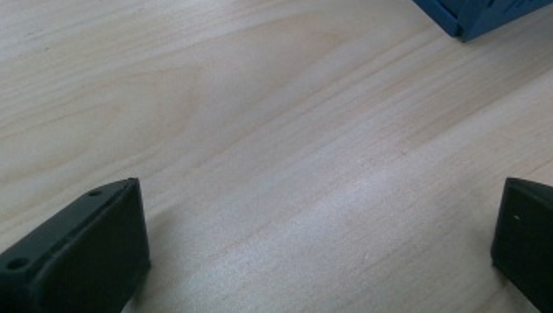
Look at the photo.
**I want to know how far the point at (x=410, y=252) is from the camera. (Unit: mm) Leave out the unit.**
99

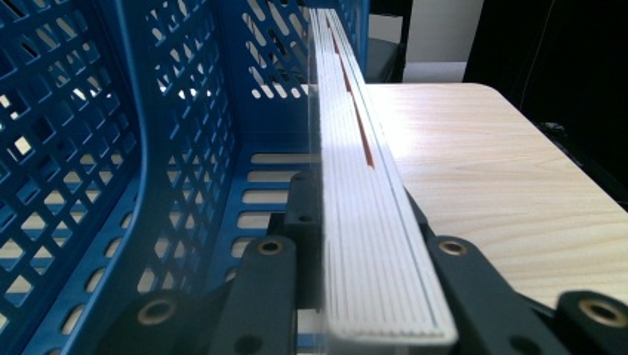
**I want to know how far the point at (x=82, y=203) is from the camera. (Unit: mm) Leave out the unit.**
208

